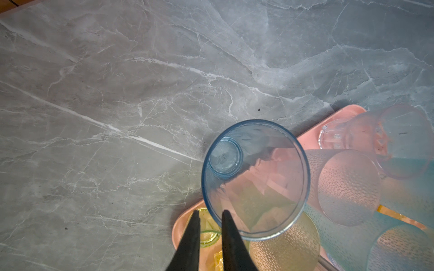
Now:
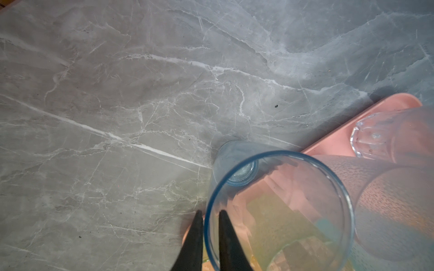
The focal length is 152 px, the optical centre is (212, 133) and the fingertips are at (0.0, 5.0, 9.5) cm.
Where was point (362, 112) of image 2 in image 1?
[326, 118]
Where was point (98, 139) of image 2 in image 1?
[97, 130]
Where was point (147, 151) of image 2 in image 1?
[143, 144]
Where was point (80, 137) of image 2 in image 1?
[79, 127]
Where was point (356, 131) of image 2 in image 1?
[322, 134]
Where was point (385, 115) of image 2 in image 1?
[342, 120]
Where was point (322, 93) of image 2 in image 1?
[295, 101]
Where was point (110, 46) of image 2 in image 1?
[118, 48]
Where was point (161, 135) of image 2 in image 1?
[158, 129]
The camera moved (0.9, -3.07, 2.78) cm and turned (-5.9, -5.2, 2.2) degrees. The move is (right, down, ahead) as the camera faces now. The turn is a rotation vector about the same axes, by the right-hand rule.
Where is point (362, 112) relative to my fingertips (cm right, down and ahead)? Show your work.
In image 1: (326, 118)
Lens distortion: small
Corrected for the turn = (326, 118) rotated by (5.9, 5.2, -2.2) degrees = (351, 95)
Disparity in y = 95 − 112 = -17 px
Pixels from centre = 95 − 133 = -38 px
Depth = (focal length × move down − pixels from centre × move ahead) / disparity = (152 × (-3.07) − (-38) × 2.78) / (-17) = (-466.64 − (-105.64)) / (-17) = -361 / (-17) = 21.2 cm
Right of the camera ≈ 21.0 cm
Down from the camera ≈ -2.7 cm
From the fingertips = (right, down, depth) − fingertips = (21.0, -2.7, 21.2) − (0.0, 5.0, 9.5) = (21.0, -7.7, 11.7) cm
Between the fingers? no
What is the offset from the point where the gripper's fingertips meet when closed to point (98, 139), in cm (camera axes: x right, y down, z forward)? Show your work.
In image 1: (97, 130)
Lens distortion: small
Corrected for the turn = (97, 130) rotated by (5.9, 5.2, -2.2) degrees = (116, 119)
Disparity in y = 119 − 139 = -20 px
Pixels from centre = 119 − 133 = -14 px
Depth = (focal length × move down − pixels from centre × move ahead) / disparity = (152 × (-3.07) − (-14) × 2.78) / (-20) = (-466.64 − (-38.92)) / (-20) = -427.72 / (-20) = 21.4 cm
Right of the camera = (x − centre x) × depth / focal length = (98 − 212) × 21.4 / 152 = -16.1 cm
Down from the camera = (y − centre y) × depth / focal length = (139 − 133) × 21.4 / 152 = 0.8 cm
From the fingertips = (right, down, depth) − fingertips = (-16.1, 0.8, 21.4) − (0.0, 5.0, 9.5) = (-16.1, -4.2, 11.9) cm
Between the fingers? no
